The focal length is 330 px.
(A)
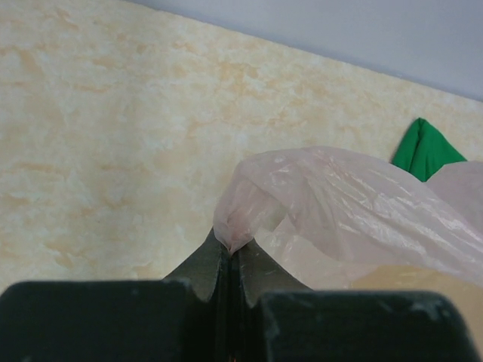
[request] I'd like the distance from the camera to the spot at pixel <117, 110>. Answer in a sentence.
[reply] I'd estimate 51.7 cm.
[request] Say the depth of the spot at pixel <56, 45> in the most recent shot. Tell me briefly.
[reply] Roughly 51.1 cm from the viewpoint.
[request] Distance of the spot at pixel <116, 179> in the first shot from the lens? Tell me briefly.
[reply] Roughly 49.0 cm.
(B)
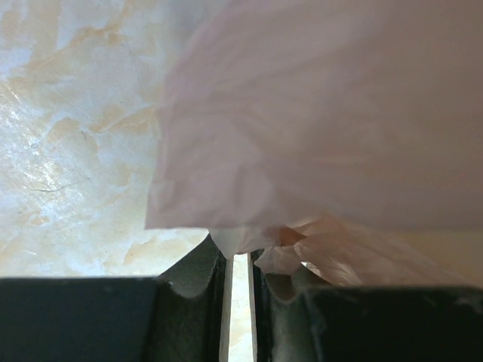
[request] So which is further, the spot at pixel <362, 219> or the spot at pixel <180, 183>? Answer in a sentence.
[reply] My answer is the spot at pixel <362, 219>.
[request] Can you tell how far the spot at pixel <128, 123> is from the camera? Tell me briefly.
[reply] Depth: 13.6 cm.
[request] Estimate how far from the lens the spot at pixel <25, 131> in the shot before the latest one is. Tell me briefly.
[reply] Somewhere near 46.6 cm.
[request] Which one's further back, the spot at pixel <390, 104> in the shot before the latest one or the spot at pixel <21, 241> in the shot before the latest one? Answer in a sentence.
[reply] The spot at pixel <390, 104> in the shot before the latest one is deeper.
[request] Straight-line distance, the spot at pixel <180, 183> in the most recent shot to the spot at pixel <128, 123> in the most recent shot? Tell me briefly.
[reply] 3.7 cm
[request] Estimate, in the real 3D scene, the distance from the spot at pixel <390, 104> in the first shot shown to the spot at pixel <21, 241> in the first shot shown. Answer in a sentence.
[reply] It's about 72.3 cm.
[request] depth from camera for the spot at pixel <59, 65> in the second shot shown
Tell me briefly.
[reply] 11.9 cm from the camera.
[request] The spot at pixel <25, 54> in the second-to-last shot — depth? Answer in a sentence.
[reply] The depth is 49.3 cm.
